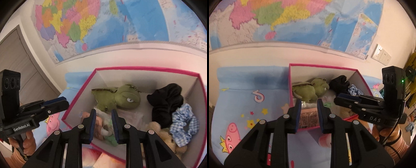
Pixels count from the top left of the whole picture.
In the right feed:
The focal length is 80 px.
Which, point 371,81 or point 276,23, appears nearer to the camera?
point 276,23

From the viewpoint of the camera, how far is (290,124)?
0.066m

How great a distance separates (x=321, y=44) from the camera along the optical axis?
24.6cm

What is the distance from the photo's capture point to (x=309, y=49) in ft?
0.825

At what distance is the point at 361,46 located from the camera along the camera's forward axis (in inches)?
10.24

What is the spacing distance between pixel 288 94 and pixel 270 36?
0.664 ft

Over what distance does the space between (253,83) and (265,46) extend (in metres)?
0.147

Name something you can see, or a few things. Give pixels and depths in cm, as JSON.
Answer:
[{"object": "blue cartoon-print sheet", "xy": [248, 103], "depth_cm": 19.9}, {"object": "large map", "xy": [299, 19], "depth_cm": 17.6}, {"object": "pink-rimmed box", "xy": [322, 66], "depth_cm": 25.0}, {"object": "pink printed packet", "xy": [308, 119], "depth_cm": 18.3}]

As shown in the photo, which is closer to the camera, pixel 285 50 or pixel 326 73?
pixel 285 50

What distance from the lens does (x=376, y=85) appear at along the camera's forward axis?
1.524 feet

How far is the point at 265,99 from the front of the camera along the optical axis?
23.2 cm

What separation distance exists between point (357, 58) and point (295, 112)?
0.354 m

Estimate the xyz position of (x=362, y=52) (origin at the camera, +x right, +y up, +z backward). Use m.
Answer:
(0.238, 0.131, -0.281)

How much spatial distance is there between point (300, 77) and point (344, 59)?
19.6cm

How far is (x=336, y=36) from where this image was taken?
0.228m

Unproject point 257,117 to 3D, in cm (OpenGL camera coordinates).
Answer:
(-15.2, -10.7, -18.2)

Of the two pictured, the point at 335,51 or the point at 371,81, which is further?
the point at 371,81

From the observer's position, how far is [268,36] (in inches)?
7.63
